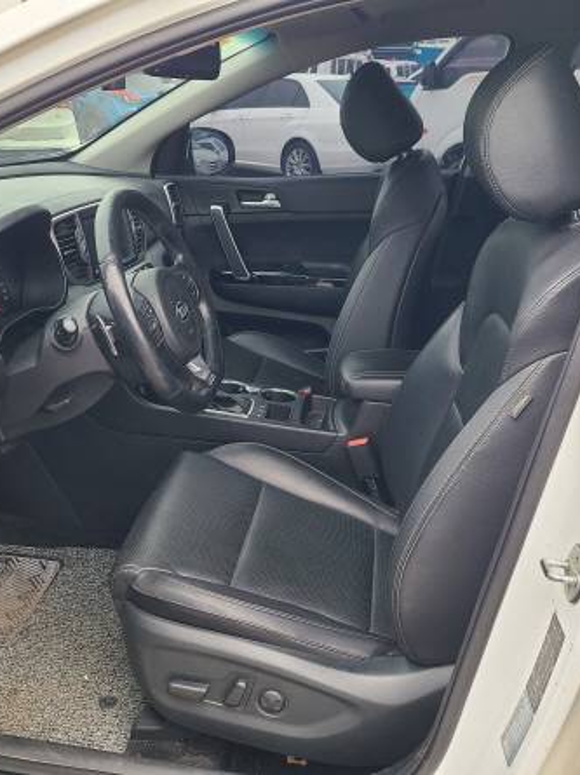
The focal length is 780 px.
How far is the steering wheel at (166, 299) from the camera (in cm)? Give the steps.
Opposite edges: (123, 188), (194, 411)
True size ≈ 37.9 cm
Apparent size = √((194 - 123)² + (411 - 188)²) = 234 px
Depth = focal length · true size / apparent size = 780 · 37.9 / 234 = 126.3 cm
